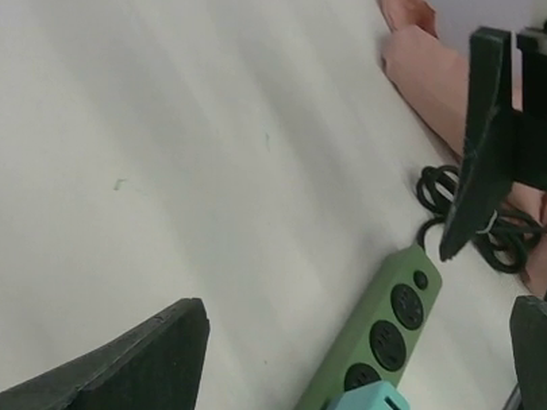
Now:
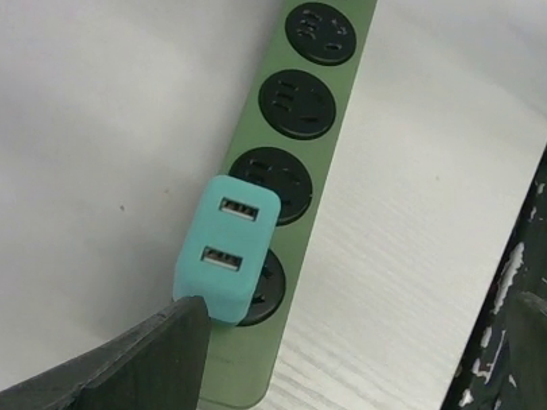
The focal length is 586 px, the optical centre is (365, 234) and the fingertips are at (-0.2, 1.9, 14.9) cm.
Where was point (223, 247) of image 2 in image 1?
out of view
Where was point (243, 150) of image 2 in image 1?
[355, 361]
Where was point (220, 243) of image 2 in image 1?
out of view
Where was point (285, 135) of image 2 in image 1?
[378, 362]
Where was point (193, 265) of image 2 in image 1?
out of view
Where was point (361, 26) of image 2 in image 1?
[426, 311]
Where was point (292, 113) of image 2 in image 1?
[384, 350]
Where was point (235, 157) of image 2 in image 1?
[350, 363]
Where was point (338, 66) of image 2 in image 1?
[411, 331]
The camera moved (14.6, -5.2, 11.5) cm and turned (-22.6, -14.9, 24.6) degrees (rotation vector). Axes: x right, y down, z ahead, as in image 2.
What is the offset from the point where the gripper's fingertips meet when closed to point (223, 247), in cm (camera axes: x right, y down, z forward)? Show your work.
In image 1: out of view, so can't triangulate
Depth by eye: about 18.5 cm
Right of the camera = (x - centre x) * depth / focal length = (223 - 365) * 18.5 / 586 = -4.5 cm
Down from the camera = (y - centre y) * depth / focal length = (247 - 234) * 18.5 / 586 = 0.4 cm
Offset = (right, down, depth) - fingertips = (-4.5, 0.4, 18.5) - (-0.2, 1.9, 14.9) = (-4.3, -1.5, 3.6) cm
Between the fingers? no
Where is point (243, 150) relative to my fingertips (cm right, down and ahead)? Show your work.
In image 1: (355, 361)
Lens distortion: small
Without the rotation = (355, 361) rotated by (22.6, 14.9, -24.6) degrees = (513, 91)
Parallax in x = 513 - 243 = 270 px
Pixels from centre = 513 - 365 = 148 px
Depth = (focal length * move right - pixels from centre * move ahead) / parallax = (586 * 14.6 - 148 * 11.5) / 270 = (8555.6 - 1702) / 270 = 6853.6 / 270 = 25.4 cm
Right of the camera = (x - centre x) * depth / focal length = (243 - 365) * 25.4 / 586 = -5.3 cm
Down from the camera = (y - centre y) * depth / focal length = (150 - 234) * 25.4 / 586 = -3.6 cm
Offset = (right, down, depth) - fingertips = (-5.3, -3.6, 25.4) - (-0.2, 1.9, 14.9) = (-5.1, -5.5, 10.5) cm
Between the fingers? no
